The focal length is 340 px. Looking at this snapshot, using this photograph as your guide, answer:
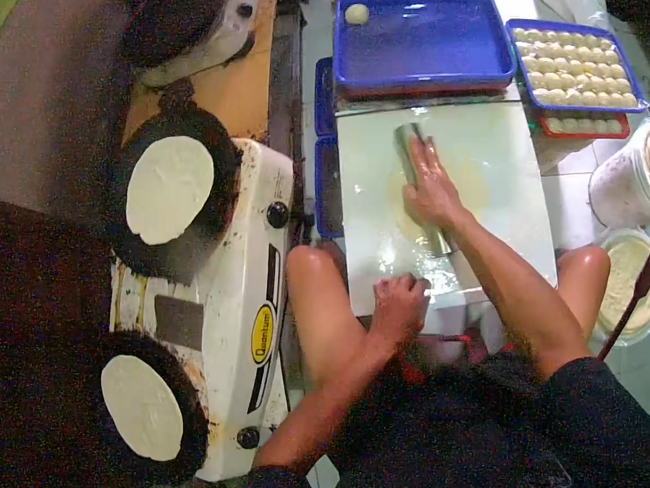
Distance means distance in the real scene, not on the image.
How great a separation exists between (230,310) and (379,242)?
11.75 inches

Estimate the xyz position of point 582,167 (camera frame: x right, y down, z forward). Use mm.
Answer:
(901, -260, 904)

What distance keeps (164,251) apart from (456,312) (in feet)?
2.730

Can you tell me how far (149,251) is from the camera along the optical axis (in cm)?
61.5

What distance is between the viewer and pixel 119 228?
62.1 centimetres

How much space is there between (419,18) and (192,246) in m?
0.658

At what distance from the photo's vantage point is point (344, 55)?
620 mm

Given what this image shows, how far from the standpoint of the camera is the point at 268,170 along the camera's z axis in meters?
0.611

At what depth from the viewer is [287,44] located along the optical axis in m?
1.225

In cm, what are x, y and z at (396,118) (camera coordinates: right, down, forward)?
(13.7, -24.9, 62.0)

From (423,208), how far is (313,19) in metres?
1.151

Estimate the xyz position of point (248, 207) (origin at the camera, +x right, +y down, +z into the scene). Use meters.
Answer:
(-0.139, -0.063, 0.589)

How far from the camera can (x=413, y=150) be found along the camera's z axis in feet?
1.788

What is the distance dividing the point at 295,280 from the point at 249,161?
0.234 m

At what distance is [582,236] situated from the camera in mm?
881

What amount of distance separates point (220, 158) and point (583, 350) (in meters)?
0.645

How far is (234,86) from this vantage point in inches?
28.02

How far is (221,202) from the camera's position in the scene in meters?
0.596
